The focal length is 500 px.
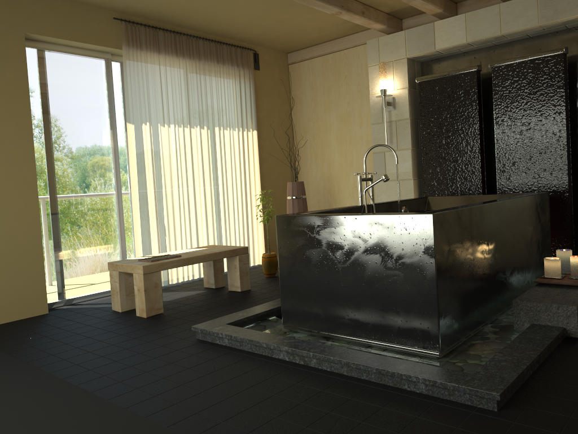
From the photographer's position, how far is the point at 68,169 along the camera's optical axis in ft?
14.8

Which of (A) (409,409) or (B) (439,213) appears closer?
(A) (409,409)

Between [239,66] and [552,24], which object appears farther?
[239,66]

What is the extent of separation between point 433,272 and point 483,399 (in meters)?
0.67

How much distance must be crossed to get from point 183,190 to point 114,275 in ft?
4.54

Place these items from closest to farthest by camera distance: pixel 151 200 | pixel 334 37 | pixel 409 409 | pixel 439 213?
pixel 409 409
pixel 439 213
pixel 151 200
pixel 334 37

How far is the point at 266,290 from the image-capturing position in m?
4.56

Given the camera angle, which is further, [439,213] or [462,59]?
[462,59]

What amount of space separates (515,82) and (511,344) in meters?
2.81

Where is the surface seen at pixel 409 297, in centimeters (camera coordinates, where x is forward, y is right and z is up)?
(259, 62, -46)

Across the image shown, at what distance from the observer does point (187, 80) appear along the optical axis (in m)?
5.25

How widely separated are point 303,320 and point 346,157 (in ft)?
10.8

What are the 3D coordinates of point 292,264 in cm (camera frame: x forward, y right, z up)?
(311, 2, -34)

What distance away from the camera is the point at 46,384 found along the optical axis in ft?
8.39

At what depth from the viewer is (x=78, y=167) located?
4.58m

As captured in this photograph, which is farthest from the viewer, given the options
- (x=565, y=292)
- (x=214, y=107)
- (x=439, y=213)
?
(x=214, y=107)

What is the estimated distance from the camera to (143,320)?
375 centimetres

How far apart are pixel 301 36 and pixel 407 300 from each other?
13.5 feet

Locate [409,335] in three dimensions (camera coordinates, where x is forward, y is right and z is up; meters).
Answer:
(2.61, 0.63, -0.66)

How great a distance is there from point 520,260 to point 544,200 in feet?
2.47

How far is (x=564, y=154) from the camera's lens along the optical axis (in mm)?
4220

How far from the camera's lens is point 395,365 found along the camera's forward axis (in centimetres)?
229

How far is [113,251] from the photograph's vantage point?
4.82 metres
